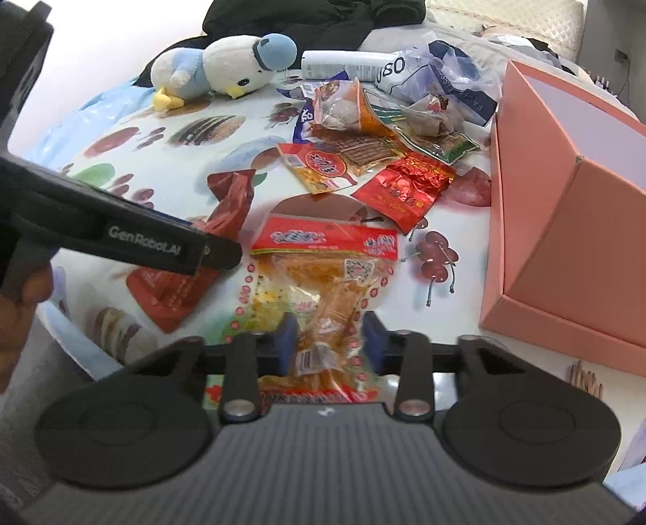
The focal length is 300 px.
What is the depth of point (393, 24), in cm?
55.7
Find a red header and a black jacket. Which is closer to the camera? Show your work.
Red header: at (283, 234), depth: about 21.1 cm
Black jacket: at (317, 24), depth: about 54.1 cm
Comparison: 21.1 < 54.1
Closer to the camera: red header
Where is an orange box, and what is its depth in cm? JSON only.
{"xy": [566, 283], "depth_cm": 11.3}
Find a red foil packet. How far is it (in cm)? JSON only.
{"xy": [404, 190], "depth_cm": 24.7}
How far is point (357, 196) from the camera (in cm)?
23.7
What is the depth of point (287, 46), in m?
0.38
